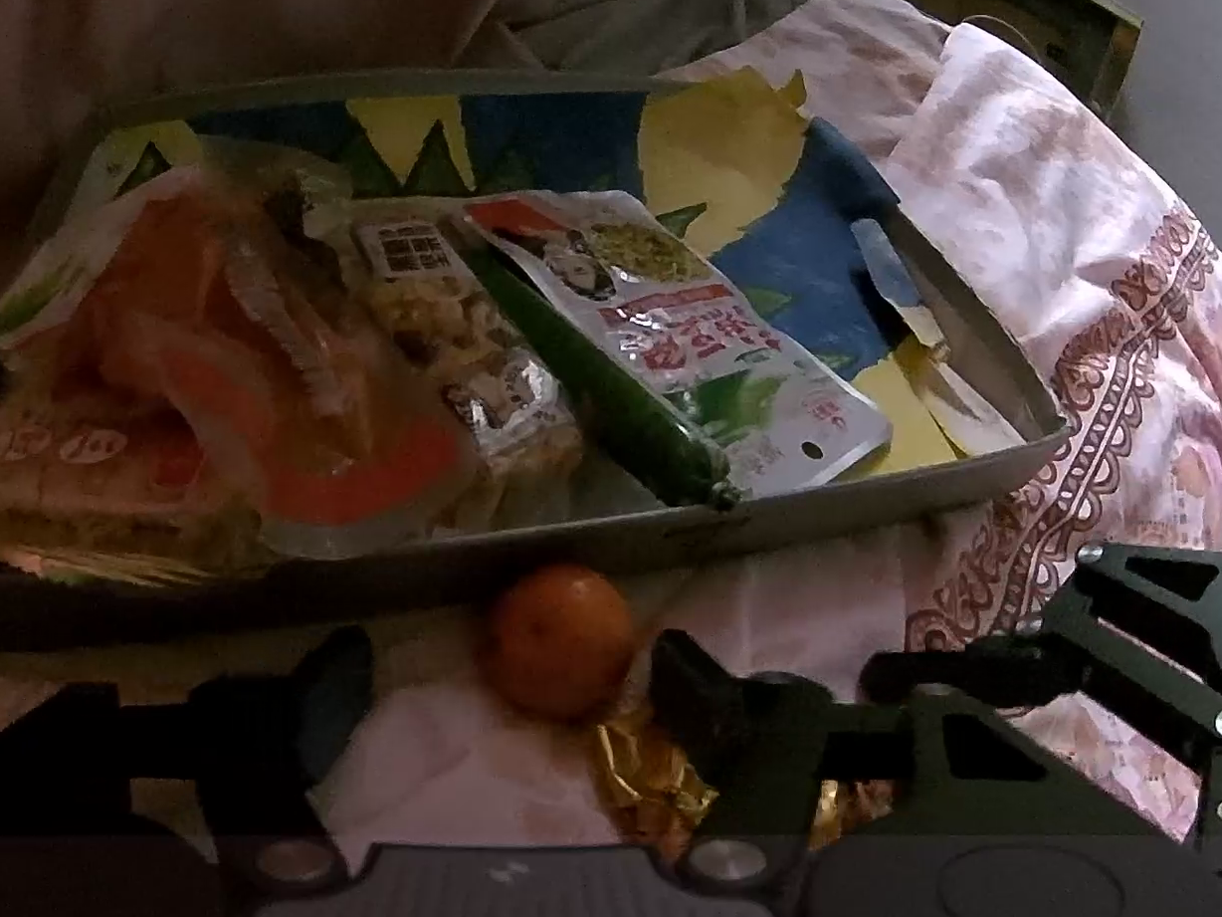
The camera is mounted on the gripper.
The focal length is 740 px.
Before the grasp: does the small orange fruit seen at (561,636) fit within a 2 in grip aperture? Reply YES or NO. YES
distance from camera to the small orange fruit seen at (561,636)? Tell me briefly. From the lens, the small orange fruit seen at (561,636) is about 15.3 cm away.
